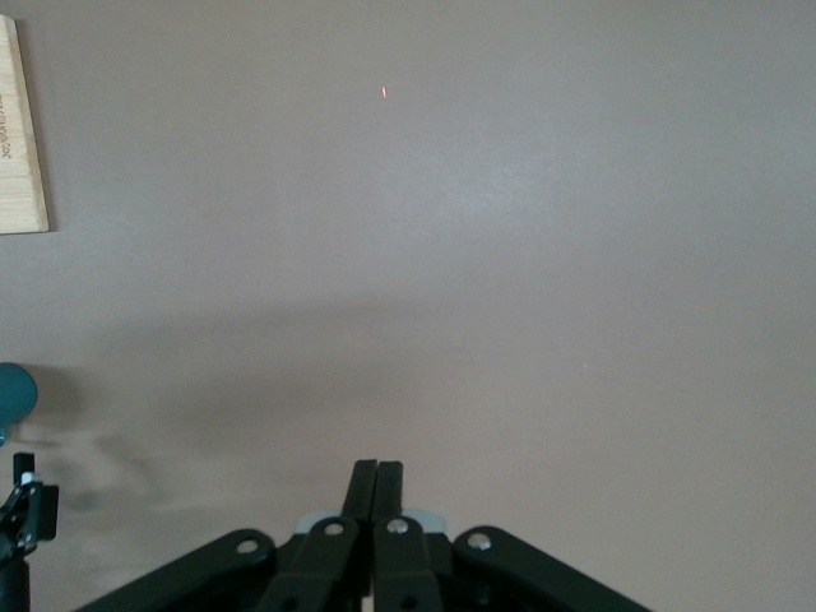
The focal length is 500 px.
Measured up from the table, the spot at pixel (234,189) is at 0.0 cm.
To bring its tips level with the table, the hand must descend 44.1 cm.
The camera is 59.5 cm above the table.
